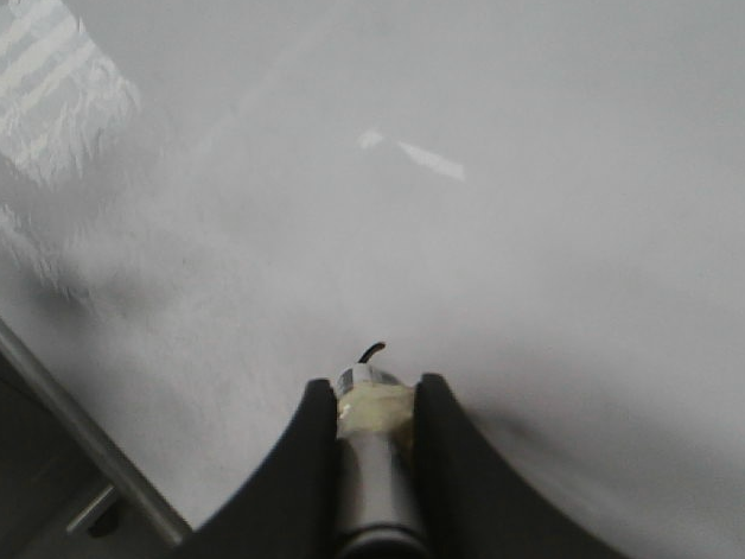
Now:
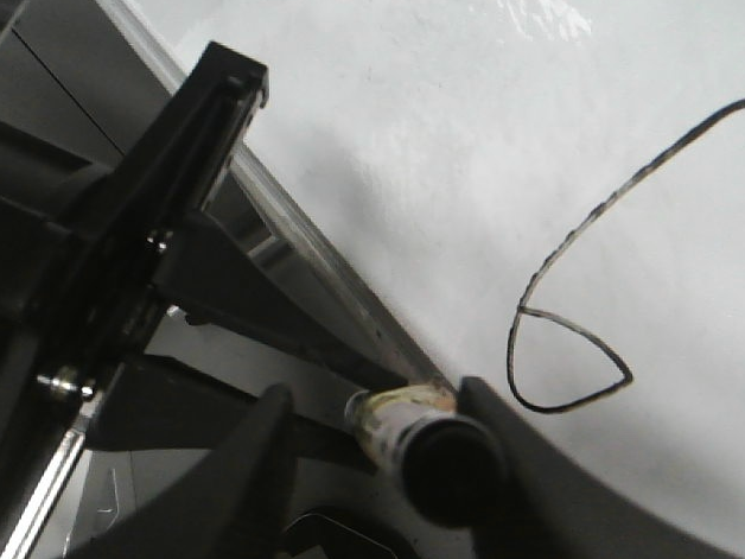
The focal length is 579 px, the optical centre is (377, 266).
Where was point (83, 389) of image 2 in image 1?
out of view
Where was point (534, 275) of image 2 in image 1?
hidden
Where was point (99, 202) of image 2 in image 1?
out of view
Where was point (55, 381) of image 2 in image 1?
out of view
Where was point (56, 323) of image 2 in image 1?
out of view
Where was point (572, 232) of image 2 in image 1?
hidden
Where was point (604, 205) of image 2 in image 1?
hidden
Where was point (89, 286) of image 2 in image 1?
out of view
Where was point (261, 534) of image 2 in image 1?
on the gripper
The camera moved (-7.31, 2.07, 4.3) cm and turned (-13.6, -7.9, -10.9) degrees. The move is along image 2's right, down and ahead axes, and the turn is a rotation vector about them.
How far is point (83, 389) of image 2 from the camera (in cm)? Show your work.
Match in image 1: out of view, so can't triangulate
Depth by eye: about 14.2 cm
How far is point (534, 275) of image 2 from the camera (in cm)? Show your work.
Match in image 1: hidden, so can't triangulate
Depth by eye: about 20.8 cm
